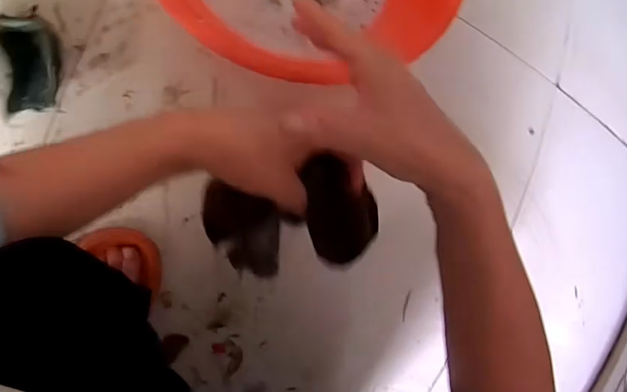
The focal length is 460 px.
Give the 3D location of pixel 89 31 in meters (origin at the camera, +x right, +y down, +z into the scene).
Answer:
(-0.241, -0.182, 0.437)

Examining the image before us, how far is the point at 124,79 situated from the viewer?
45.5 centimetres

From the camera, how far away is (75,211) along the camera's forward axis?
0.235m

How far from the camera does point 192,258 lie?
502 mm

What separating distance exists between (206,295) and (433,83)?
388 mm

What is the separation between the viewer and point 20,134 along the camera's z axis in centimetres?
44.0

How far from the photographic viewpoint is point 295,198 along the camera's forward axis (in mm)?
313

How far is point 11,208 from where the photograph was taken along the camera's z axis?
205 millimetres

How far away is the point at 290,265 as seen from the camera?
1.744 feet

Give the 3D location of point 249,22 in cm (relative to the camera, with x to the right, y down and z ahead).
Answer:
(-6.5, -18.9, 47.2)

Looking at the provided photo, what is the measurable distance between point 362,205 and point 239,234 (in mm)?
106

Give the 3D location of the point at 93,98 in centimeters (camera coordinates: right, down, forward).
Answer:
(-23.8, -10.6, 45.1)

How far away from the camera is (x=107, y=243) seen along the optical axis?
0.463 m

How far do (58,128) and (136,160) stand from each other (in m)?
0.270

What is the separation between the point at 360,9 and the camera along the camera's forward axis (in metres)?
0.496
